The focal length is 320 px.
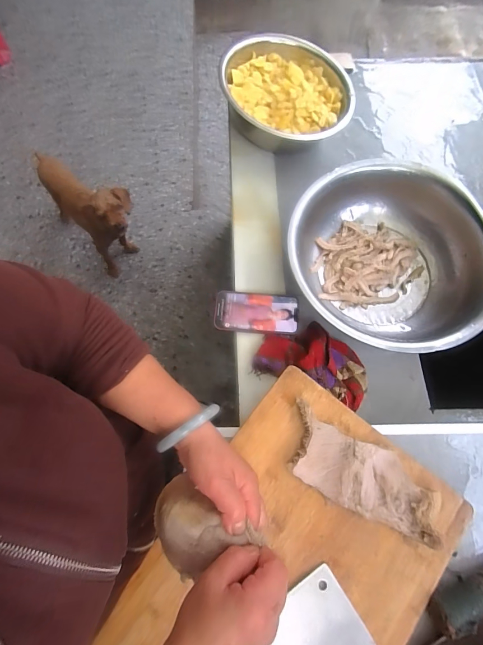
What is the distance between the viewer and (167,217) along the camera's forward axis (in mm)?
1455

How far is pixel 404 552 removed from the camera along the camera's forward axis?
0.417 m

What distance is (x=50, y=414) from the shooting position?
0.227 meters

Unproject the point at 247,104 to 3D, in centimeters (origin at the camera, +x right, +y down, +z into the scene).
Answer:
(1.2, -43.6, 64.7)

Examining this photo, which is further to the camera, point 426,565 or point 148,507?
point 426,565

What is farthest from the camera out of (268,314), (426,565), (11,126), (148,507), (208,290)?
(11,126)

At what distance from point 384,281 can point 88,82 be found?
1.898 m

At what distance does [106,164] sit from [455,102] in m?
1.382

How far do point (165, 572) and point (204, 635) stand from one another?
0.205 meters

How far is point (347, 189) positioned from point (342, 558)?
1.952 ft

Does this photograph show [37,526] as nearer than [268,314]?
Yes

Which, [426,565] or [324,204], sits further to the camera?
[324,204]

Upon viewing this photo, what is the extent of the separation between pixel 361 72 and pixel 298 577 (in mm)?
1026

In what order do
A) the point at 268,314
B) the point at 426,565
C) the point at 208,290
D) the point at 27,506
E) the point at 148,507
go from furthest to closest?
1. the point at 208,290
2. the point at 268,314
3. the point at 426,565
4. the point at 148,507
5. the point at 27,506

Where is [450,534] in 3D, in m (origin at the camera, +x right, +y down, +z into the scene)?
(0.276, 0.280, 0.427)

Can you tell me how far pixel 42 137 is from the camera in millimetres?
1545

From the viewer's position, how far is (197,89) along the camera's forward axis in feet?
6.322

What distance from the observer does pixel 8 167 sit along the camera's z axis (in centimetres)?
148.4

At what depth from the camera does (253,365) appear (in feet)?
1.796

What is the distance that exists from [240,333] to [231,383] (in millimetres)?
692

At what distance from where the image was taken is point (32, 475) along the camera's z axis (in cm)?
20.5

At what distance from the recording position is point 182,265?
1.391 meters

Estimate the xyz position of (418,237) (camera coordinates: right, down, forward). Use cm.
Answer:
(35.1, -16.8, 63.9)
